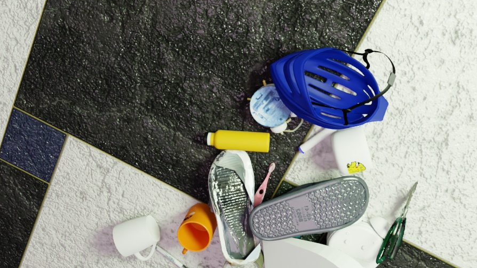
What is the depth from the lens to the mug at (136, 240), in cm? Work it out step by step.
Edges: (112, 237), (160, 237)
True size parallel to the image plane ≈ 11.7 cm
Apparent size = 160 - 112 = 48 px
Focal length ≈ 490 px
Depth = focal length · true size / apparent size = 490 · 11.7 / 48 = 119.4 cm
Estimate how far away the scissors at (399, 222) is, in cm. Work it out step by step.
Edges: (417, 183), (377, 263)
True size parallel to the image plane ≈ 19.9 cm
Apparent size = √((417 - 377)² + (263 - 183)²) = 89 px
Depth = focal length · true size / apparent size = 490 · 19.9 / 89 = 109.6 cm
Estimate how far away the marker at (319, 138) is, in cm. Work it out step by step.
Edges: (301, 153), (335, 129)
True size parallel to the image plane ≈ 9.0 cm
Apparent size = √((335 - 301)² + (153 - 129)²) = 42 px
Depth = focal length · true size / apparent size = 490 · 9.0 / 42 = 105.0 cm
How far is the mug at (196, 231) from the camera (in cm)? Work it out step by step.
Edges: (208, 206), (183, 254)
True size parallel to the image plane ≈ 12.7 cm
Apparent size = √((208 - 183)² + (254 - 206)²) = 54 px
Depth = focal length · true size / apparent size = 490 · 12.7 / 54 = 115.2 cm
